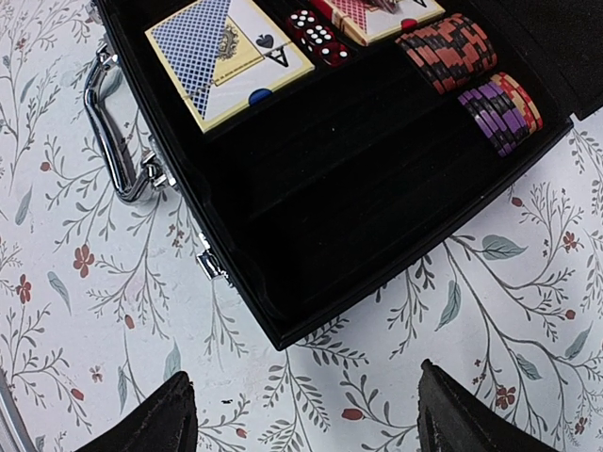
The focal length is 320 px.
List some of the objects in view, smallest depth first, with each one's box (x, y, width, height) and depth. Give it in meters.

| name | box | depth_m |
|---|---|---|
| purple poker chip | [466, 89, 51, 64] | 0.128 |
| purple poker chip | [458, 92, 49, 65] | 0.128 |
| purple poker chip | [464, 90, 49, 65] | 0.130 |
| red poker chip | [411, 36, 46, 55] | 0.131 |
| purple poker chip | [479, 85, 42, 52] | 0.131 |
| purple poker chip | [484, 81, 46, 60] | 0.132 |
| red poker chip | [453, 20, 36, 55] | 0.133 |
| red poker chip | [397, 37, 50, 58] | 0.133 |
| red poker chip | [416, 36, 53, 52] | 0.133 |
| red poker chip | [436, 20, 44, 57] | 0.135 |
| red poker chip | [428, 22, 50, 58] | 0.136 |
| red poker chip | [452, 13, 45, 57] | 0.139 |
| black poker case | [92, 0, 511, 349] | 0.149 |
| playing card deck | [146, 0, 168, 132] | 0.150 |
| playing card deck | [311, 0, 134, 46] | 0.152 |

